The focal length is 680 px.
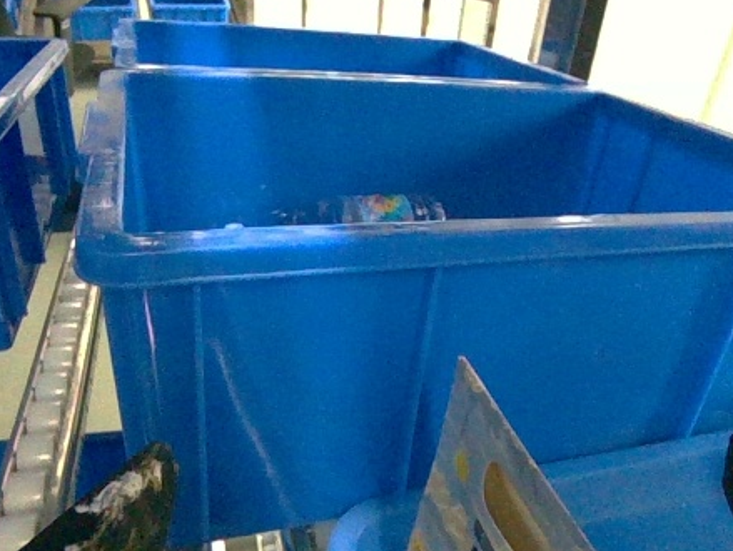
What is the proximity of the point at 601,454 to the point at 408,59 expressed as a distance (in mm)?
679

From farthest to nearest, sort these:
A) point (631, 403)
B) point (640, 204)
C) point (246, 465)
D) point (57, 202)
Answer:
point (57, 202) → point (640, 204) → point (631, 403) → point (246, 465)

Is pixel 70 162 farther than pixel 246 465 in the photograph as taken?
Yes

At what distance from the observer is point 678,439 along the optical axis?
404 mm

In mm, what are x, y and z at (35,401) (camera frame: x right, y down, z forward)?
(-238, 92, 493)

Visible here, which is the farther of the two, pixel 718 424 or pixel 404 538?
pixel 718 424

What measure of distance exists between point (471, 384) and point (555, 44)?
2.293 feet

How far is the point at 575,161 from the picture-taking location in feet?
2.272

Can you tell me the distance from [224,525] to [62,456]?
0.174 m

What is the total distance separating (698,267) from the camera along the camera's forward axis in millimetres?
344

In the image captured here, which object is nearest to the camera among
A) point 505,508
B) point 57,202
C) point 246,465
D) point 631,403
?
point 505,508

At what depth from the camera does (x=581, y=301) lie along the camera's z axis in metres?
0.326

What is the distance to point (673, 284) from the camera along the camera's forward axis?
343 millimetres

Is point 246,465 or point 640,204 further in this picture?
point 640,204

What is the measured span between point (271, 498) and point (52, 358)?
0.986 feet

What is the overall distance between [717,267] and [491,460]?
204mm

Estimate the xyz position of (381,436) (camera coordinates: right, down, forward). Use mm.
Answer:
(8, 79, 325)

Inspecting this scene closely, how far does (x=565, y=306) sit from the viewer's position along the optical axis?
32.3 centimetres

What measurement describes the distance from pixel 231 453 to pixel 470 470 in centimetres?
11.9

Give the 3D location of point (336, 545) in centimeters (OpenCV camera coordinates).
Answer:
(-1.5, 13.2, 32.3)

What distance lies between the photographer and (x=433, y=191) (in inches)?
25.96

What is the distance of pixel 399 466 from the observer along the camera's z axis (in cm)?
34.0

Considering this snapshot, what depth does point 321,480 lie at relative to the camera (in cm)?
32.8
